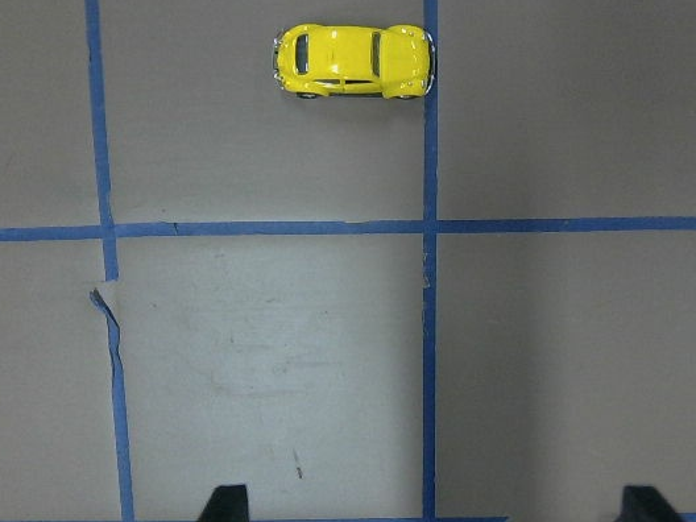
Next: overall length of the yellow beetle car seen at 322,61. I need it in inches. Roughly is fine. 4 inches.
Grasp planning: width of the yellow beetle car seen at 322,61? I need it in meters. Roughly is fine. 0.04 meters.
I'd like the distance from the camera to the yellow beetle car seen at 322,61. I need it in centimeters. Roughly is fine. 41 centimeters.
